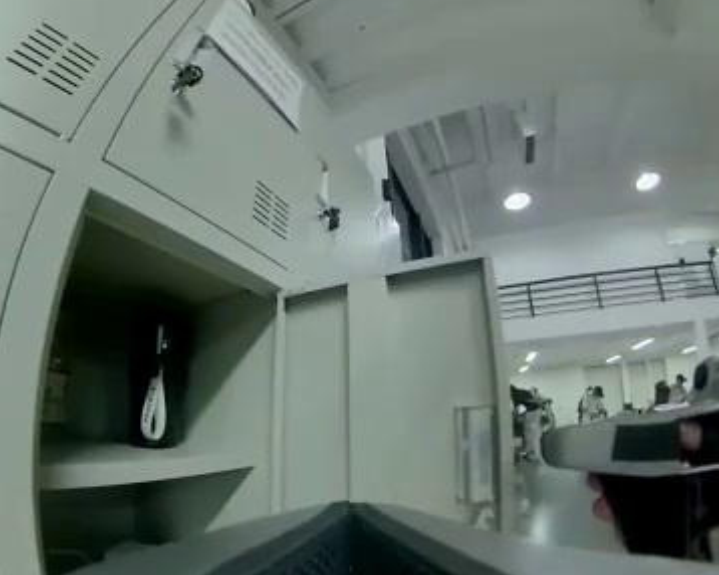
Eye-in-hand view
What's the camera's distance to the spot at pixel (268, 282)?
The depth is 36.9 cm.
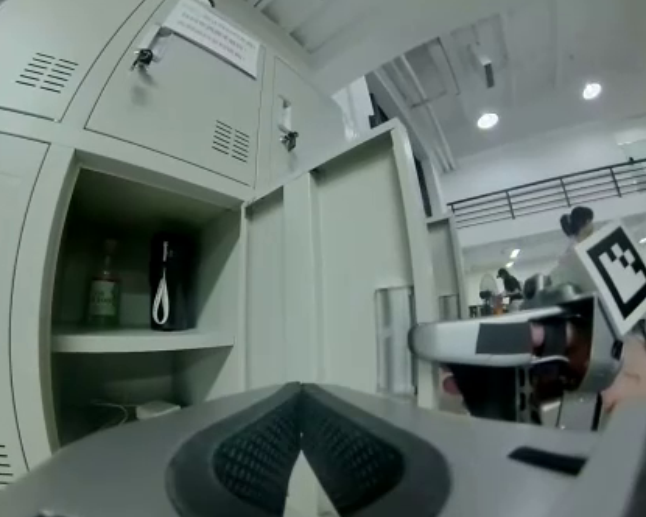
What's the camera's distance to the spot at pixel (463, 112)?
The depth is 444.2 cm.
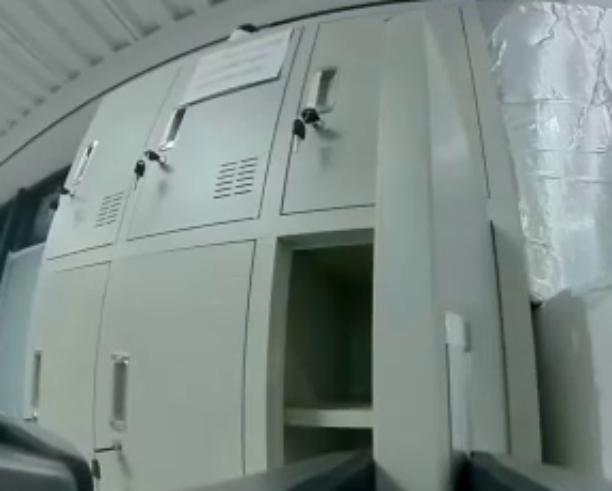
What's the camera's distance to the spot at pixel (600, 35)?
The depth is 42.8 cm.
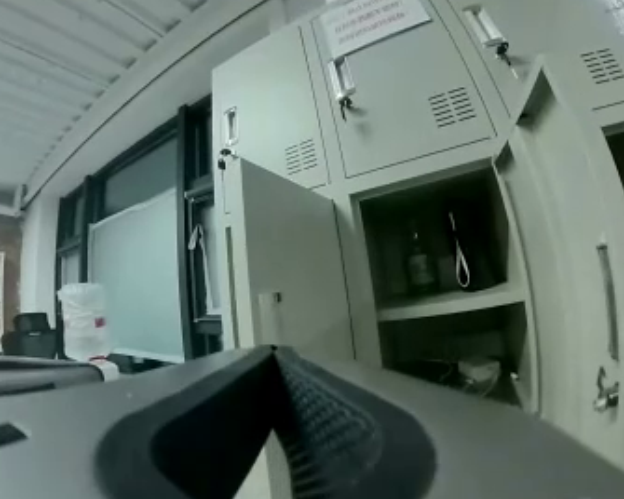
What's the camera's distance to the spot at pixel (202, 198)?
The depth is 168.1 cm.
